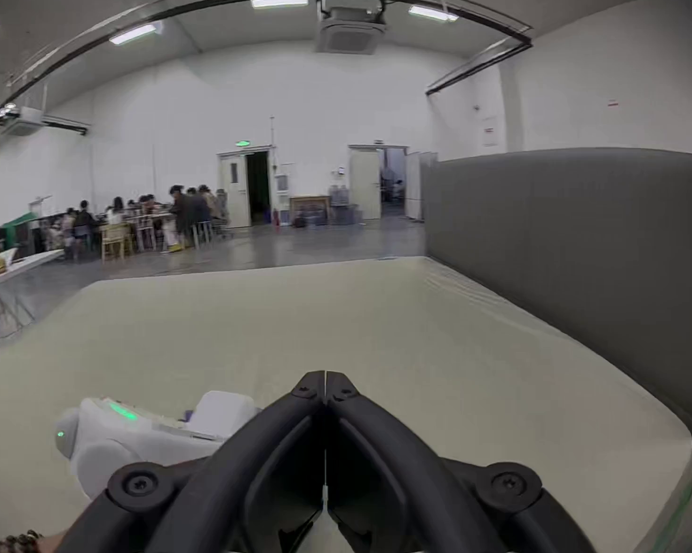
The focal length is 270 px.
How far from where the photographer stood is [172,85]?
512.1 cm

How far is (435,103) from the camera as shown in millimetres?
6785

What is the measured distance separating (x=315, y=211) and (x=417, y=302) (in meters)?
6.085

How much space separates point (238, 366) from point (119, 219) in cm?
534.9

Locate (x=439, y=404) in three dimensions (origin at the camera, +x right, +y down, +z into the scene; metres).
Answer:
(0.174, 0.234, 0.441)

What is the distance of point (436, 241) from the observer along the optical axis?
131.4 centimetres

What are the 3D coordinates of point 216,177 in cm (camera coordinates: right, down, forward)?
(-346.8, -265.4, 630.8)

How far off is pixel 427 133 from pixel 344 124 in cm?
254.7

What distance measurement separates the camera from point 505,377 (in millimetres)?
483

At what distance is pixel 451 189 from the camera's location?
1108 millimetres

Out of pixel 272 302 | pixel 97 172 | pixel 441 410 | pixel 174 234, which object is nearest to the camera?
pixel 441 410

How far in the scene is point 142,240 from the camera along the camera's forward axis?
14.635 ft

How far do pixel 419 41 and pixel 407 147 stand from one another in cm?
346.0

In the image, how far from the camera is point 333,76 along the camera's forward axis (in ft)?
19.832

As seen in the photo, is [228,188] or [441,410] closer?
[441,410]

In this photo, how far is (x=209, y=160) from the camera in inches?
240.81

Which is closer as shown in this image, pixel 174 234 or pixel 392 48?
pixel 174 234

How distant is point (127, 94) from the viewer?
4.749 meters

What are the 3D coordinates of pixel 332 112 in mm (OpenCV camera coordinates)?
(-292, -4451, 6407)

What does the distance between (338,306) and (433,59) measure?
9.143 meters

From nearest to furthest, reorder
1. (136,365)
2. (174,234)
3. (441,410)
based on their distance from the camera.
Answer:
(441,410), (136,365), (174,234)

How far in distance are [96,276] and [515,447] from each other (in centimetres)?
481.7

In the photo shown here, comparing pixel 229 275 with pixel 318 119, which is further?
pixel 318 119
